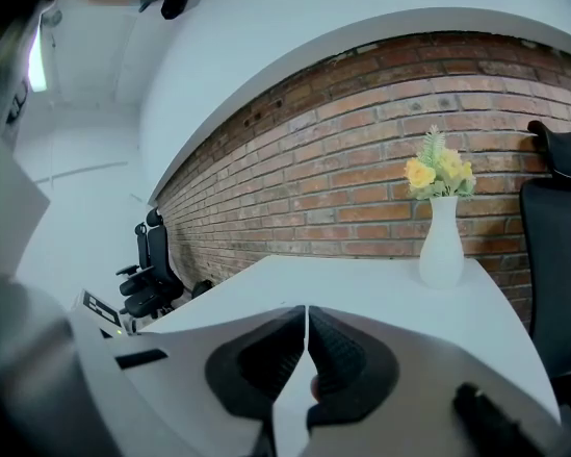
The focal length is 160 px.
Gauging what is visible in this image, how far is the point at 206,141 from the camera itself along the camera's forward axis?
88.4cm

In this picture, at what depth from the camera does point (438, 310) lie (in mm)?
196

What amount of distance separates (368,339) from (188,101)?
1159mm

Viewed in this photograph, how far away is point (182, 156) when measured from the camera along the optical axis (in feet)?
3.133

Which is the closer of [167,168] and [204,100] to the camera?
[204,100]

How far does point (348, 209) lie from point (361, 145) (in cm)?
20.6

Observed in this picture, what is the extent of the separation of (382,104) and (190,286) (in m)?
2.601

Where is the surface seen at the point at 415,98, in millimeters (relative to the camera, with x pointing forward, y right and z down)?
(270, 345, -366)

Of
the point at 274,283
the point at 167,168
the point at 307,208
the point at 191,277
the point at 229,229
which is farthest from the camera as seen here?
the point at 191,277

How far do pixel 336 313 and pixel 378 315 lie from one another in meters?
0.247

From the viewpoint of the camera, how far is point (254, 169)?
69.1cm

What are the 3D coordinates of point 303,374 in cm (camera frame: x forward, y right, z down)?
(18.9, 2.1, 22.5)

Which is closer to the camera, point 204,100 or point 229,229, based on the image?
point 204,100

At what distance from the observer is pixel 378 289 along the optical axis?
32.5 cm

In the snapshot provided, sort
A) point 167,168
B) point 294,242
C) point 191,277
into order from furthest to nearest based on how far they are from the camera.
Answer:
1. point 191,277
2. point 167,168
3. point 294,242

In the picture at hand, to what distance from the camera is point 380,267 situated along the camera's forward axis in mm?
413

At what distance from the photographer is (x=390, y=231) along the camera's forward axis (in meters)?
0.416

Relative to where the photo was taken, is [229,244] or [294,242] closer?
[294,242]

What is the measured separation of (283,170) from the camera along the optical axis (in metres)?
0.598

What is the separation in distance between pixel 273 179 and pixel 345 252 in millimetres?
409

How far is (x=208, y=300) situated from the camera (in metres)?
0.460

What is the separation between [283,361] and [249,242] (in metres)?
0.793

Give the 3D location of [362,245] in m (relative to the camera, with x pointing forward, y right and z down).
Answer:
(0.482, 0.255, 0.056)
